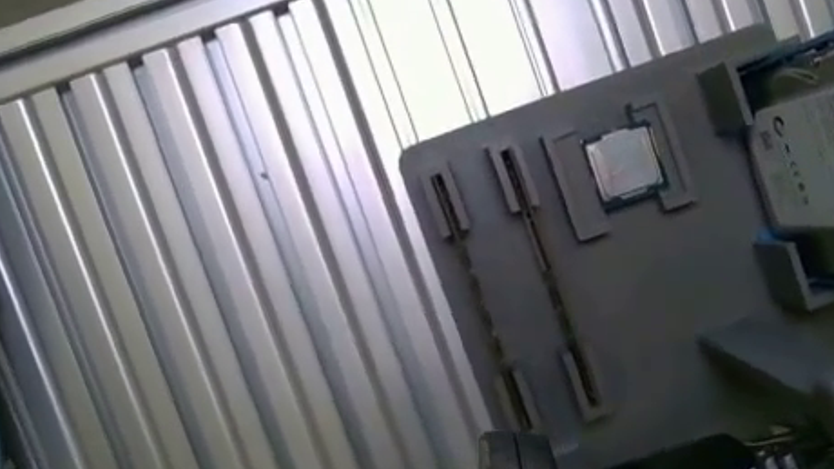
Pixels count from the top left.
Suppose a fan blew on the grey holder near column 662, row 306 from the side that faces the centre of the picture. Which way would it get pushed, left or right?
right
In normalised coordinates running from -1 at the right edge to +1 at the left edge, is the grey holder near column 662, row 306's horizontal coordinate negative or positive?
negative
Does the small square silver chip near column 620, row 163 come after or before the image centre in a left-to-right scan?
after
